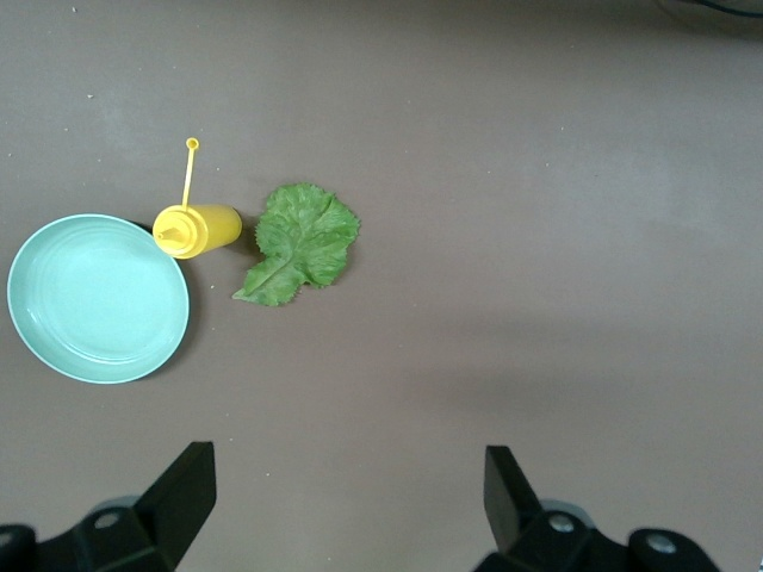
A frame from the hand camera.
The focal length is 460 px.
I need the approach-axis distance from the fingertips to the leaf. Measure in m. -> Roughly 0.386 metres ahead of the tips.
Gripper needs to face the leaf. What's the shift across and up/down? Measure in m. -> The offset is 0.077 metres to the left and 0.084 metres up.
